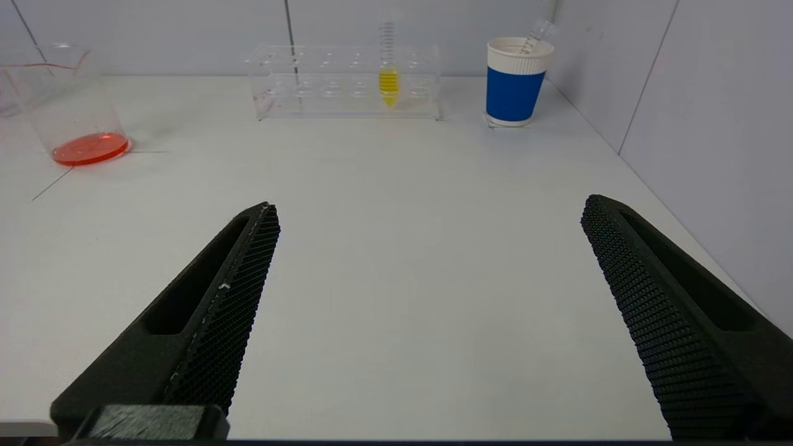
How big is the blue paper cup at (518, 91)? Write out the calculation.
Actual size ≈ 11.0 cm
Endpoints: (518, 125), (520, 37)
Size in pixels = √((520 − 518)² + (125 − 37)²) = 88 px
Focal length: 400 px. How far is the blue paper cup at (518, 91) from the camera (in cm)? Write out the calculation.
Depth = focal length × actual size / size in pixels = 400 × 11.0 / 88 = 50.0 cm
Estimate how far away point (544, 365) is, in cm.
24.5
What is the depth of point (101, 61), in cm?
64.2
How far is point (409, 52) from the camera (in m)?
0.64
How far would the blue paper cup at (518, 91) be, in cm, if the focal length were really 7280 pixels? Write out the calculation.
Depth = focal length × actual size / size in pixels = 7280 × 11.0 / 88 = 910.0 cm
